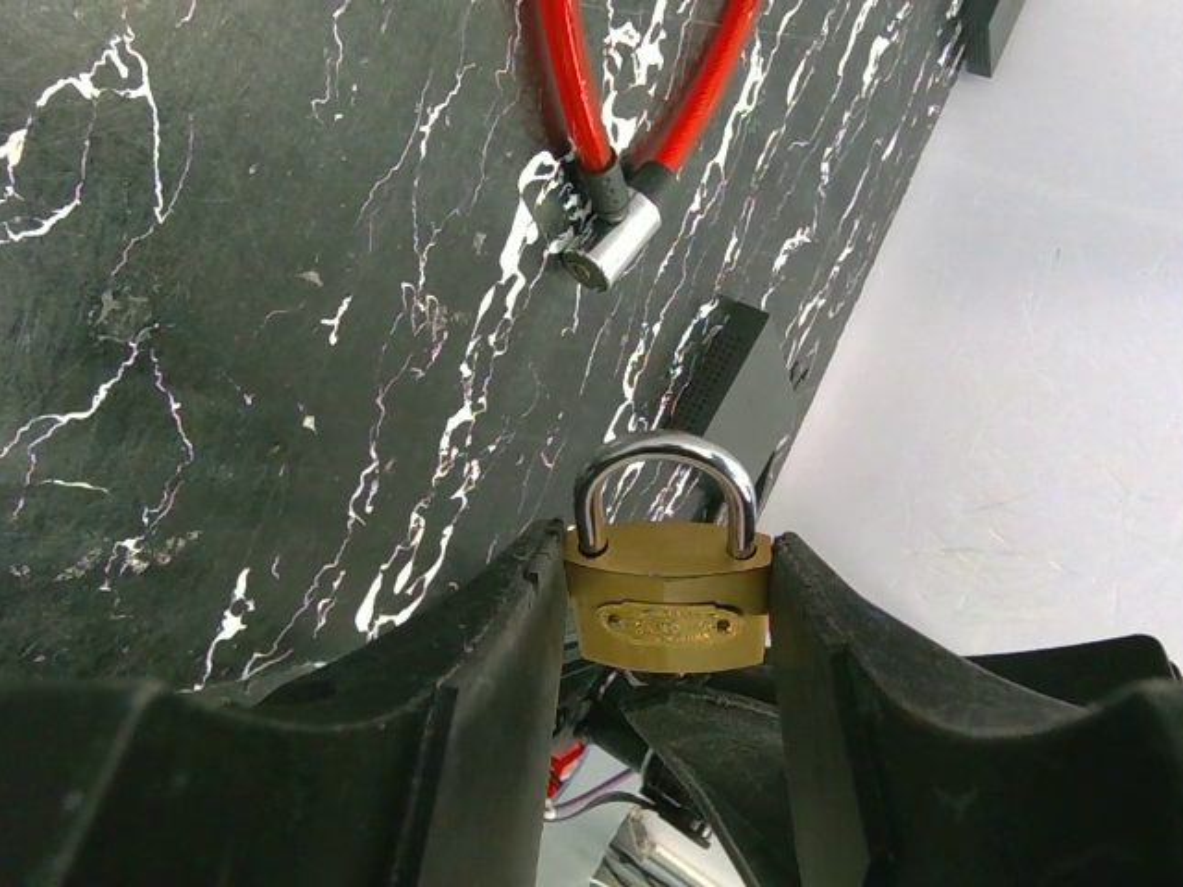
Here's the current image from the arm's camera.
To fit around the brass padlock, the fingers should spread 0.036 meters.
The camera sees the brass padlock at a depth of 0.134 meters.
